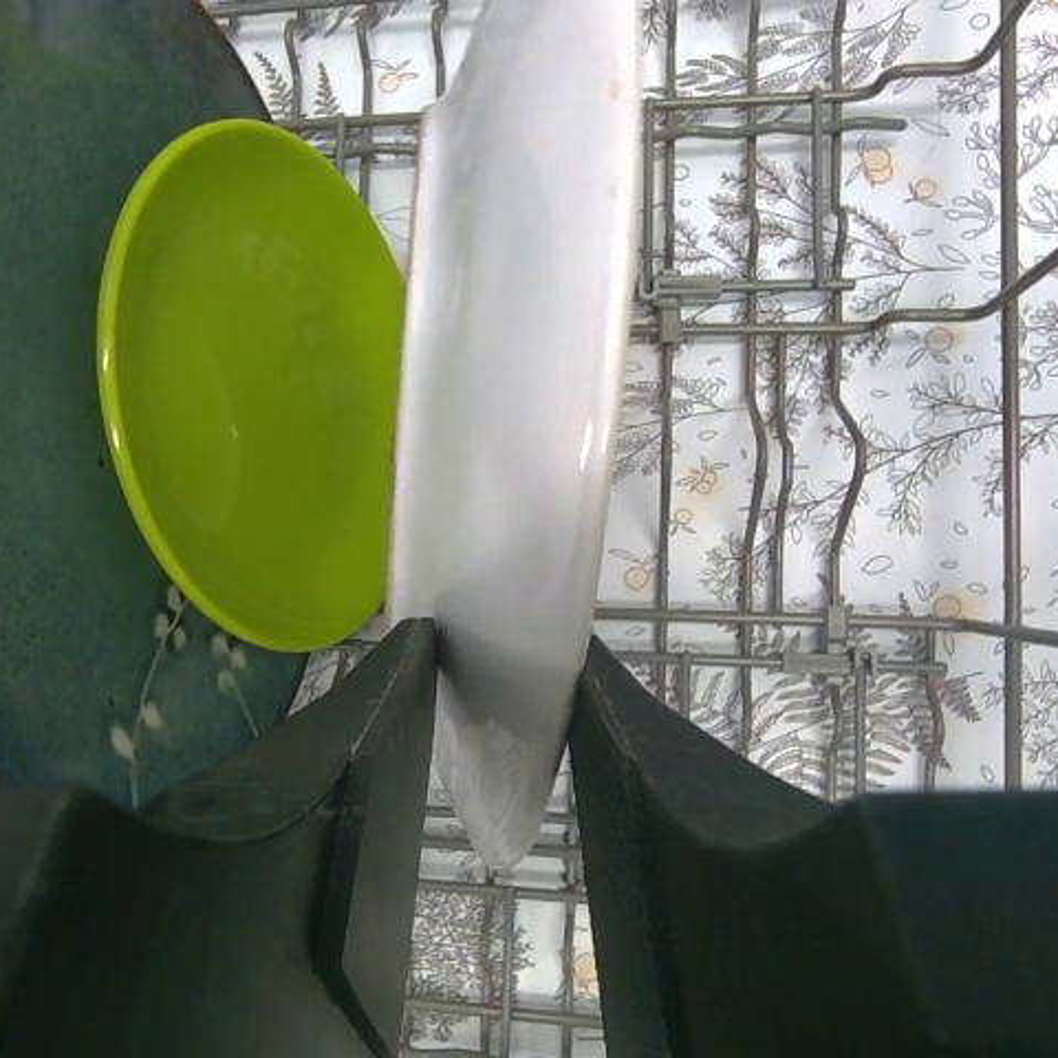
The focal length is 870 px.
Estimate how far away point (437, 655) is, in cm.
15.2
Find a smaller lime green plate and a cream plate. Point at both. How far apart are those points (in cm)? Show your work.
Smaller lime green plate: at (252, 281), depth ≈ 24.2 cm
Cream plate: at (527, 166), depth ≈ 12.1 cm
Difference in the image plane ≈ 7.7 cm
Depth difference = 24.2 − 12.1 = 12.1 cm
Total distance = √(difference in the image plane² + depth difference²) = √(7.7² + 12.1²) = 14.3 cm
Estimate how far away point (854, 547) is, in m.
0.300
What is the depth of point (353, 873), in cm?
7.4
